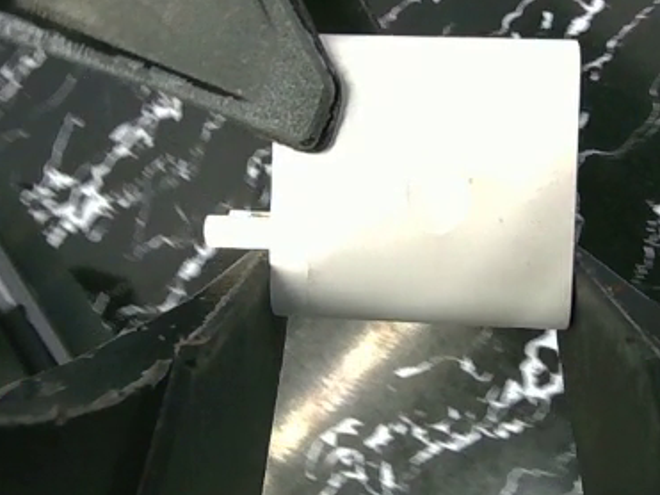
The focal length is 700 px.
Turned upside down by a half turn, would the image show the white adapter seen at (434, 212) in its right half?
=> no
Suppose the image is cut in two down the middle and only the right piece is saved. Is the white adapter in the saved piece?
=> yes
